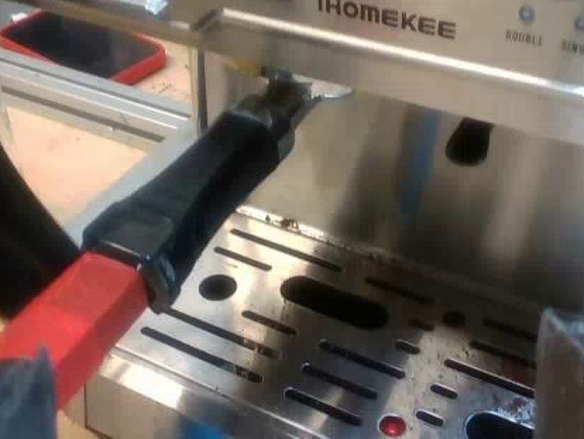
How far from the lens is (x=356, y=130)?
0.405 meters

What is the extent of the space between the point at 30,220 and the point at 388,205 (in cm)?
21.0

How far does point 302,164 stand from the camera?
43.7cm

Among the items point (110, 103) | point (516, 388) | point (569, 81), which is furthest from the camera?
point (110, 103)

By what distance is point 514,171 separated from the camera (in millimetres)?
373

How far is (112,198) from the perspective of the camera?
1.638 ft

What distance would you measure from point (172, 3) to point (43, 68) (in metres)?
0.470

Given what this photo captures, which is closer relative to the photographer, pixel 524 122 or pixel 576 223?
pixel 524 122

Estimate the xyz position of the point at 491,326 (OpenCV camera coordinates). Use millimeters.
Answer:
(93, 50, 402)

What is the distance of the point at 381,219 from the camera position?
430 millimetres

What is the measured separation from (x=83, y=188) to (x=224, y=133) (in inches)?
13.25

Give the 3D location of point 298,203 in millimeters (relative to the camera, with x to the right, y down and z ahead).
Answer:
(3, -8, 455)

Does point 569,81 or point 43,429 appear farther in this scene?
point 569,81

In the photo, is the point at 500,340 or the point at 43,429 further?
the point at 500,340

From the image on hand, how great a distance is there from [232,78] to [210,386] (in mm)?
145

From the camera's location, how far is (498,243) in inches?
15.80

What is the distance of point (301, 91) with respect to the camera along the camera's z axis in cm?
31.5

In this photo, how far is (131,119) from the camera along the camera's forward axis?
638mm

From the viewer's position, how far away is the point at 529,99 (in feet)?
0.741

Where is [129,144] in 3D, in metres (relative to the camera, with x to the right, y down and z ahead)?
(-0.122, -0.056, 0.646)

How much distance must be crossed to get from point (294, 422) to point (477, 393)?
0.080 meters

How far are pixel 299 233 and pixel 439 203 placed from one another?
86 mm

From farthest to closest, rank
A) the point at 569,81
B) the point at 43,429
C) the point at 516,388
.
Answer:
the point at 516,388 > the point at 569,81 > the point at 43,429
